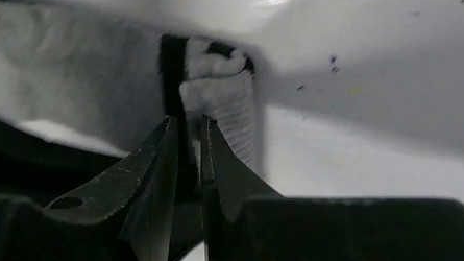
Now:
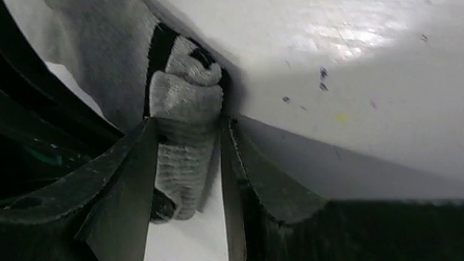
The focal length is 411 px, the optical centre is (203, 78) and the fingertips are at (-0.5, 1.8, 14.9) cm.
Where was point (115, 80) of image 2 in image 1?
[122, 110]
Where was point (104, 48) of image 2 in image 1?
[99, 83]
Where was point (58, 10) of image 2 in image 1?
[30, 66]
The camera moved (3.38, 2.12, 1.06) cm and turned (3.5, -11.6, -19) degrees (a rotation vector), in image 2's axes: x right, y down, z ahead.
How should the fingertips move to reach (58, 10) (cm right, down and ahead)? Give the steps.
In image 1: (30, 66)
Lens distortion: small
Without the rotation = (30, 66) rotated by (-3.5, 11.6, 19) degrees = (129, 52)
Parallax in x = 129 − 58 = 71 px
Pixels from centre = 129 − 203 = -74 px
Depth = (focal length × move right − pixels from centre × move ahead) ÷ parallax = (411 × 3.38 − (-74) × 1.06) ÷ 71 = (1389.18 − (-78.44)) ÷ 71 = 1467.62 ÷ 71 = 20.7 cm
Right of the camera = (x − centre x) × depth ÷ focal length = (58 − 203) × 20.7 ÷ 411 = -7.3 cm
Down from the camera = (y − centre y) × depth ÷ focal length = (10 − 78) × 20.7 ÷ 411 = -3.4 cm
From the fingertips = (right, down, depth) − fingertips = (-7.3, -3.4, 20.7) − (-0.5, 1.8, 14.9) = (-6.8, -5.2, 5.8) cm
Between the fingers? no
